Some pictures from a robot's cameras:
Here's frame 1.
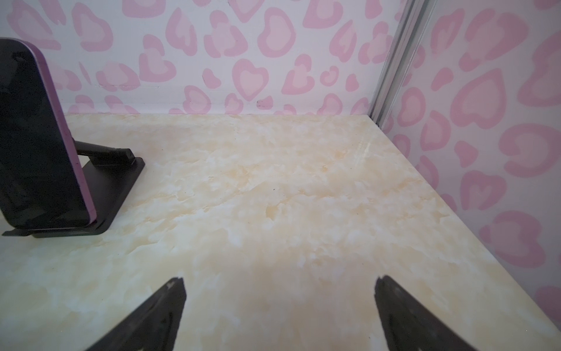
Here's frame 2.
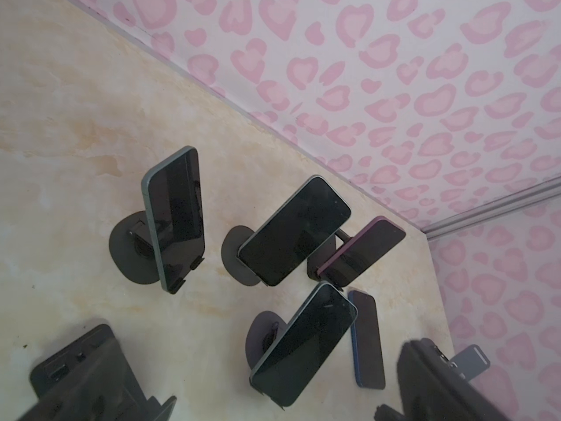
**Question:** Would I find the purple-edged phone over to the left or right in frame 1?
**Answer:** Left

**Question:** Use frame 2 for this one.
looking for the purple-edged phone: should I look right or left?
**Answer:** Right

